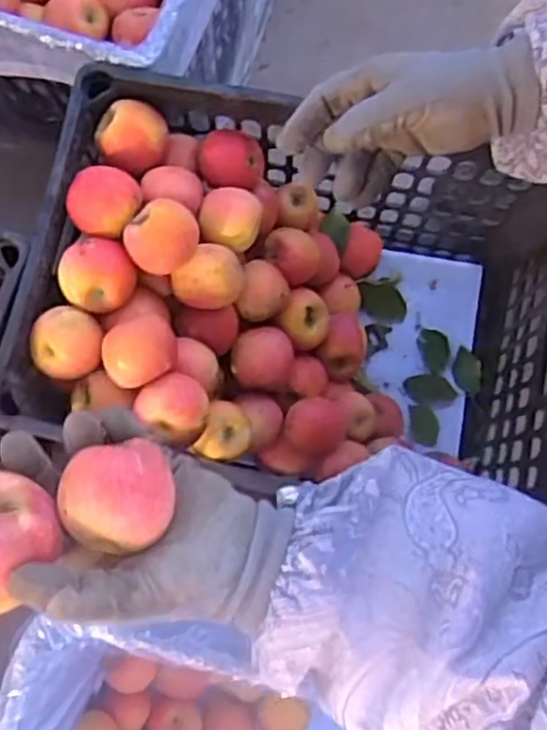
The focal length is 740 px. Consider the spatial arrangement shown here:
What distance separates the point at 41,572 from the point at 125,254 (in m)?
0.375

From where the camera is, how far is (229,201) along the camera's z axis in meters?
0.699

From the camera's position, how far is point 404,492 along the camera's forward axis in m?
0.407

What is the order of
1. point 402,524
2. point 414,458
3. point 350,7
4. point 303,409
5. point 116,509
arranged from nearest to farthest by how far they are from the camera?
point 116,509 → point 402,524 → point 414,458 → point 303,409 → point 350,7

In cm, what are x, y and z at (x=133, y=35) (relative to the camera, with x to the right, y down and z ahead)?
(-14.5, -34.1, 74.8)

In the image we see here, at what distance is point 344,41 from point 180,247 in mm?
545

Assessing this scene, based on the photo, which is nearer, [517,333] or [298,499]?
[298,499]

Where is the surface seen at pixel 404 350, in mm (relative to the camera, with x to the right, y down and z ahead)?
(156, -18, 888)

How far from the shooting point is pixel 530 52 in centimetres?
44.6

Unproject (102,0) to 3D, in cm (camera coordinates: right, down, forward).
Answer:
(-17.9, -38.1, 75.4)

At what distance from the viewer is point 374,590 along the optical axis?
0.358 metres

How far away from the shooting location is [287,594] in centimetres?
35.4

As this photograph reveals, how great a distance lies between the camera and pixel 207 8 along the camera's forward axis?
74.4cm

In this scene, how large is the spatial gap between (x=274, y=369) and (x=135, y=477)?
0.400m

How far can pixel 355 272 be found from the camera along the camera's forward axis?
86.5 cm

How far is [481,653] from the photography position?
0.346 m

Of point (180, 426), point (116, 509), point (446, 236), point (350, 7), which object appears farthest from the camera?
point (350, 7)

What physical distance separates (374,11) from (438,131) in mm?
660

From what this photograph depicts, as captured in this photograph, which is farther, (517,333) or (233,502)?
(517,333)

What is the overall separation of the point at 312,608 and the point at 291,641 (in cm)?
2.0

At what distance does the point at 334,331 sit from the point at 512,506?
17.03 inches

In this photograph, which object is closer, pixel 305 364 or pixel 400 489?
pixel 400 489

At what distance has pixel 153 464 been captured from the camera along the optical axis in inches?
14.37
